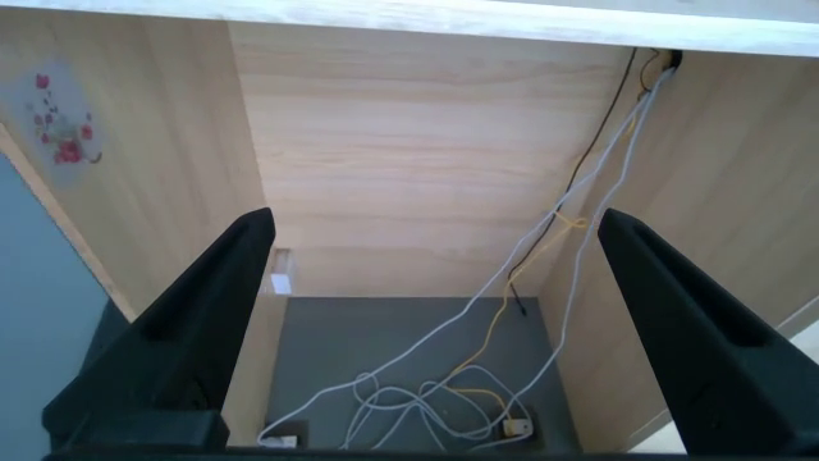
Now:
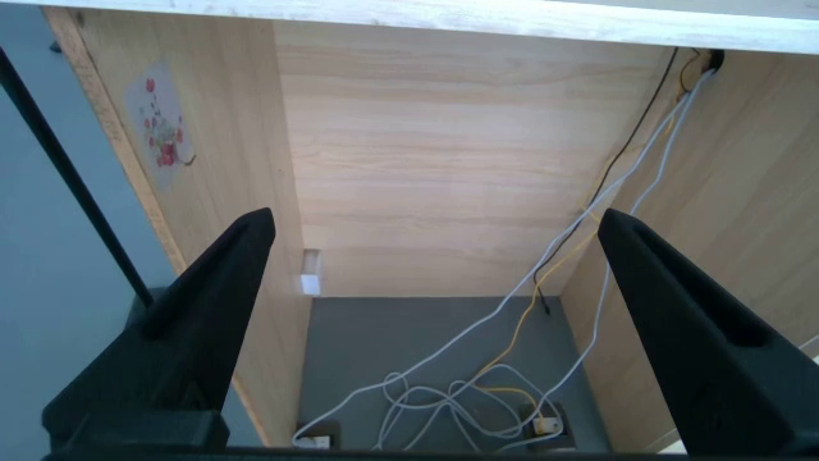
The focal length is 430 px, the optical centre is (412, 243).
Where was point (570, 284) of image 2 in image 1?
[546, 285]
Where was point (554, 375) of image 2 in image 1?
[527, 377]
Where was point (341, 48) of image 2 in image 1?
[297, 46]
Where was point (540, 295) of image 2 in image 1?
[515, 295]
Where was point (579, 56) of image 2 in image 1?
[539, 56]
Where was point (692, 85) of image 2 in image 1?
[652, 83]
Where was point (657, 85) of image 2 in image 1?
[619, 84]
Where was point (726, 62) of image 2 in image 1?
[684, 61]
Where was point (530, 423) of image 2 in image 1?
[499, 424]
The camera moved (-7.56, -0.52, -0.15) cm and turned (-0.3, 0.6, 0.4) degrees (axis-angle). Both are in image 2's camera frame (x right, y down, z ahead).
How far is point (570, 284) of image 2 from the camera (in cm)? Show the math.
In image 1: (546, 285)
Lens distortion: small
Corrected for the turn = (546, 285) rotated by (0.3, -0.6, -0.4) degrees = (541, 282)
Shift in x = 541 - 570 = -29 px
Pixels from centre = 541 - 412 = 129 px
Depth = (focal length × move right - pixels from centre × move ahead) / shift = (430 × (-7.56) - 129 × (-0.15)) / (-29) = (-3250.8 - (-19.35)) / (-29) = -3231.45 / (-29) = 111.4 cm
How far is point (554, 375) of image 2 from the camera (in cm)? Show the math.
In image 1: (527, 377)
Lens distortion: small
Corrected for the turn = (527, 377) rotated by (0.3, -0.6, -0.4) degrees = (523, 373)
Shift in x = 523 - 554 = -31 px
Pixels from centre = 523 - 412 = 111 px
Depth = (focal length × move right - pixels from centre × move ahead) / shift = (430 × (-7.56) - 111 × (-0.15)) / (-31) = (-3250.8 - (-16.65)) / (-31) = -3234.15 / (-31) = 104.3 cm
